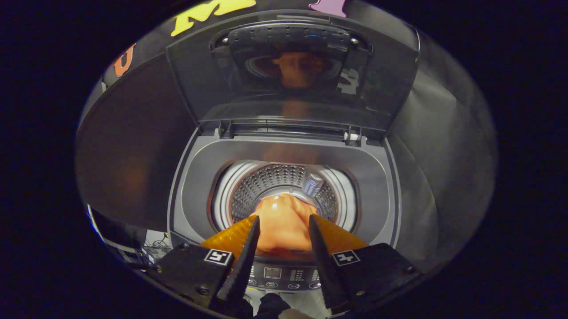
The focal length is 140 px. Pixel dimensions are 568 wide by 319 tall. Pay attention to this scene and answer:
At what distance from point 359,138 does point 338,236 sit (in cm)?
18.1

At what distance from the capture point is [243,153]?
242mm

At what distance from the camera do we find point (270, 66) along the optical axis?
0.150 meters

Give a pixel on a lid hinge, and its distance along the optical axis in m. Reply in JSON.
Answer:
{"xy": [353, 136], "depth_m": 0.214}

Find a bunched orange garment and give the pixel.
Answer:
(284, 228)

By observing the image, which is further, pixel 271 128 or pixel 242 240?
pixel 271 128

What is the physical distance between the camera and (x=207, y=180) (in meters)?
0.234

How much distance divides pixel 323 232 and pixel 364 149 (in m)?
0.166

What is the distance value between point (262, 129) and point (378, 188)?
21.8 centimetres

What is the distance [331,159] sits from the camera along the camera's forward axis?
0.230 meters

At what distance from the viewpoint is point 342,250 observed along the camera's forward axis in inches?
2.89

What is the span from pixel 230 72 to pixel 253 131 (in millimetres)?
121

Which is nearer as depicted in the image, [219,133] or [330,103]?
[330,103]

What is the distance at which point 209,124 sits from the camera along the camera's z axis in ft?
0.783

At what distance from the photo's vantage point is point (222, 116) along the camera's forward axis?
0.230 m

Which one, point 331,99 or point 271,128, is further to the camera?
point 271,128

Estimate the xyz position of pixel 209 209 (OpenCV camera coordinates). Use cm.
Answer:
(-14.4, 10.1, 22.1)

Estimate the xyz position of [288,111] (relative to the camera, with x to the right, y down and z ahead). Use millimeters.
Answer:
(1, -92, 220)

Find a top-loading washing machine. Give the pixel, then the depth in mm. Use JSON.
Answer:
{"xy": [199, 177], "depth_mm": 222}

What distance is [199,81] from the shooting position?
0.157m
